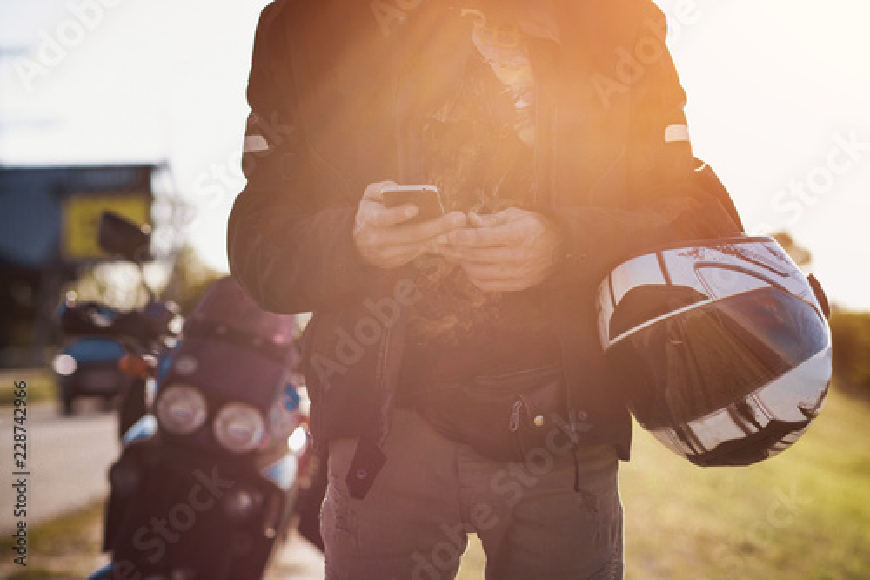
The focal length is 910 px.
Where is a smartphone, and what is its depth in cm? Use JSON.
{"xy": [414, 197], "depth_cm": 94.4}
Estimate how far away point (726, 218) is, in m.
1.09
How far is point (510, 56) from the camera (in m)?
1.09
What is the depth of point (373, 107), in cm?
108.4
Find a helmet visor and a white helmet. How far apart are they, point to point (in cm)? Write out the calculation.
Helmet visor: at (716, 354), depth ≈ 103.2 cm
White helmet: at (717, 347), depth ≈ 103.0 cm
Offset in the image plane ≈ 0.8 cm
Depth offset = 103.2 − 103.0 = 0.2 cm
Straight-line distance = √(offset in the image plane² + depth offset²) = √(0.8² + 0.2²) = 0.8 cm
